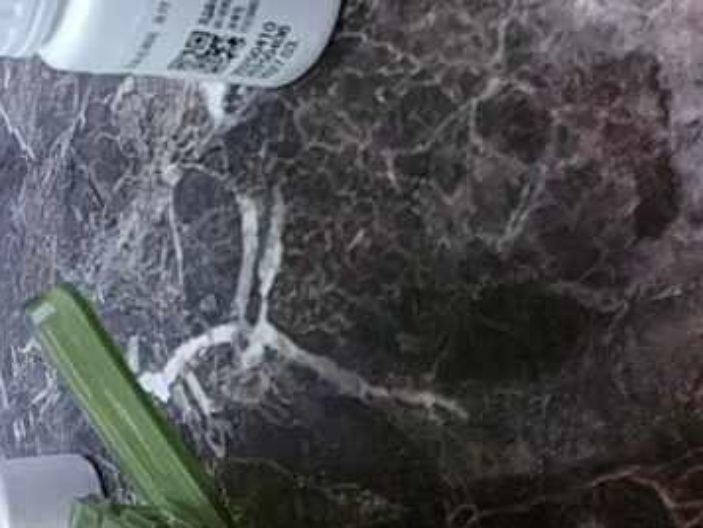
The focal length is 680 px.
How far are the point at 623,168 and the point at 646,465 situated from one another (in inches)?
1.25

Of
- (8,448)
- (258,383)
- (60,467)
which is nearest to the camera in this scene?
(258,383)

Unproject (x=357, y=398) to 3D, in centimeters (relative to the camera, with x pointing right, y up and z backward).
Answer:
(0.1, -2.0, -10.1)

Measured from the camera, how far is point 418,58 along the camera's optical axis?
0.088 m

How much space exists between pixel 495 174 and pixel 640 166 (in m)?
0.019

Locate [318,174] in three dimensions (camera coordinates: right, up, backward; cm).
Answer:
(-0.5, 1.4, -10.5)

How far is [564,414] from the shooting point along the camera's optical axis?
0.075 m

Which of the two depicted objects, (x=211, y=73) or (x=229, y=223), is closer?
(x=211, y=73)

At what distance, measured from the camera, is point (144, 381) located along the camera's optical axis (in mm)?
159

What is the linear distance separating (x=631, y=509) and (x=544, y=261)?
30 mm

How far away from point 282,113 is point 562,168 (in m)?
0.054

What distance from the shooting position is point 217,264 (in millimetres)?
130

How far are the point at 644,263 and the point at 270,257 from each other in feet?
0.219

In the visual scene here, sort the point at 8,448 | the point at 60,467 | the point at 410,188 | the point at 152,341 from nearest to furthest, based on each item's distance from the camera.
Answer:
the point at 410,188 → the point at 152,341 → the point at 60,467 → the point at 8,448

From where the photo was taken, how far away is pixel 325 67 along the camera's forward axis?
0.102 m

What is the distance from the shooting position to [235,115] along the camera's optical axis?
12.2cm

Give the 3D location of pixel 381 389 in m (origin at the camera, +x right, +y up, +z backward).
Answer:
(0.004, -0.018, -0.098)

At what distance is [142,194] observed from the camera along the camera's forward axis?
6.06 inches

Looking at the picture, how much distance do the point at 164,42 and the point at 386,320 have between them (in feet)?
0.161

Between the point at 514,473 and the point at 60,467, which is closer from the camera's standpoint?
the point at 514,473

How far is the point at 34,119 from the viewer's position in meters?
0.224

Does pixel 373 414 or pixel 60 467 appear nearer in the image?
pixel 373 414

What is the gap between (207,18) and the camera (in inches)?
3.32
